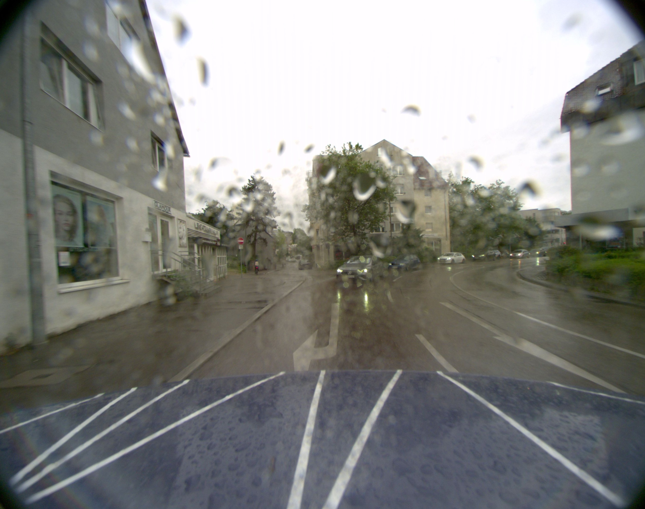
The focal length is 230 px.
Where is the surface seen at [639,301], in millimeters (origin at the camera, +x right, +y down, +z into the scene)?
(9524, 1343, 6832)

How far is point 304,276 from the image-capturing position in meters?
18.8

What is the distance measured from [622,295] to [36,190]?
50.7ft

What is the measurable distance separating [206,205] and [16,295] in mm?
41788

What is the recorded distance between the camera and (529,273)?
16695 millimetres

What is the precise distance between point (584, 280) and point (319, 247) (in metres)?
32.4

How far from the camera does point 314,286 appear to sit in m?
11.9

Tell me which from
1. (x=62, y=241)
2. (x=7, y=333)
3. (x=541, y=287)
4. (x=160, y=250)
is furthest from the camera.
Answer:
(x=541, y=287)

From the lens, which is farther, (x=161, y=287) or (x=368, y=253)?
(x=368, y=253)

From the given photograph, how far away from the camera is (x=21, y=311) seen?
3.86 metres

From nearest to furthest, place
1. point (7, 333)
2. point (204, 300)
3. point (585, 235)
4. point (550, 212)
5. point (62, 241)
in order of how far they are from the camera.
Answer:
1. point (7, 333)
2. point (62, 241)
3. point (204, 300)
4. point (585, 235)
5. point (550, 212)

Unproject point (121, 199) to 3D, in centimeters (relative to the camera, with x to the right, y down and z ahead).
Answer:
(-582, -164, 652)

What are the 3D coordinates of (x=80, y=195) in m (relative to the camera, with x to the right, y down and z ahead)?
(-5.76, -1.45, 5.35)

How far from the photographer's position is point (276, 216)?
42027 millimetres

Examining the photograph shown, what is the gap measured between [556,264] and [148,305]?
18.4 metres

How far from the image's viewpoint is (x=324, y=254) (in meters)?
32.3

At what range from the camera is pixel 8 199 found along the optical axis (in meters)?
3.76

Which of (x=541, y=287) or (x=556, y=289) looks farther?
(x=541, y=287)

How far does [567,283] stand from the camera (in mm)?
9901

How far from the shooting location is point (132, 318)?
21.1 ft

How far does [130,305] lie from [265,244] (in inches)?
1362

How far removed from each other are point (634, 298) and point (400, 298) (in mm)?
6861

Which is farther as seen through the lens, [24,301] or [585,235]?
[585,235]
